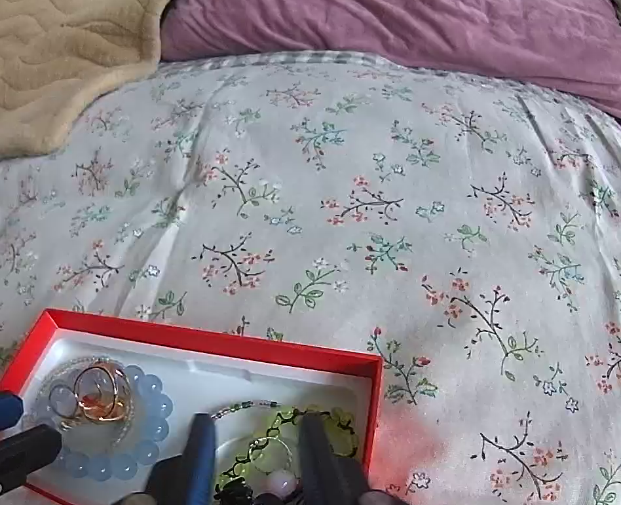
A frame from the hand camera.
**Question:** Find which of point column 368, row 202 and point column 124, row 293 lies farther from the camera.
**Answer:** point column 368, row 202

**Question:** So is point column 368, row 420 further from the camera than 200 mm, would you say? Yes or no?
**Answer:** no

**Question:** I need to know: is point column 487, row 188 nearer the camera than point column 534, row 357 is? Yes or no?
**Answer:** no

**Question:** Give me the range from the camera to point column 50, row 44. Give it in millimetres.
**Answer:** 489

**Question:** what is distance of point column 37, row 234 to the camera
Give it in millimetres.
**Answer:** 310

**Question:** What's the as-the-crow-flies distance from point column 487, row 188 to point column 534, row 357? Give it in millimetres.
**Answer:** 147

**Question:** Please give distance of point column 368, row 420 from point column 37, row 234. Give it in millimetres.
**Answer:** 331

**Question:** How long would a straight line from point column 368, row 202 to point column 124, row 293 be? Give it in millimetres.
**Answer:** 191

